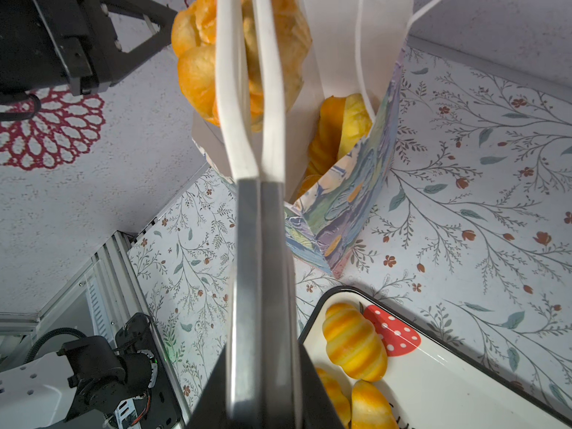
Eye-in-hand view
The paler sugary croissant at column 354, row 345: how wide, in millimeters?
65 mm
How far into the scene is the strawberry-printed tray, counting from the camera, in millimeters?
285 mm
